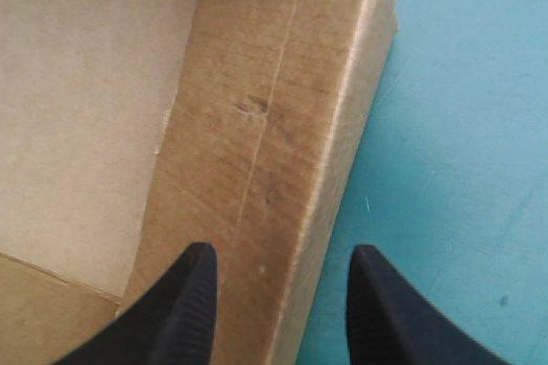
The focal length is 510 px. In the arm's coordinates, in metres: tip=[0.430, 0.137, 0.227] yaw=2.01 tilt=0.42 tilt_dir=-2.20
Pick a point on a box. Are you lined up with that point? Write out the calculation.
Box: pixel (159, 81)
Where the gripper would land: (304, 250)
Gap right in the picture ≈ -0.092 m
Gap up in the picture ≈ 0.064 m
Picture right, in the arm's axes = (cos(yaw), sin(yaw)) = (cos(2.01), sin(2.01)) = (-0.425, 0.905)
Picture up, in the arm's axes = (-sin(yaw), cos(yaw)) = (-0.905, -0.425)
Move = gap right × picture right + gap up × picture up = -0.092 × (-0.425, 0.905) + 0.064 × (-0.905, -0.425) = (-0.019, -0.110) m
Target = tip + move = (0.430, 0.137) + (-0.019, -0.110) = (0.411, 0.027) m
Length of the move = √((-0.019)² + (-0.110)²) = 0.112 m
Lined up (within 0.02 m)? 0.112 ≥ 0.02, so no
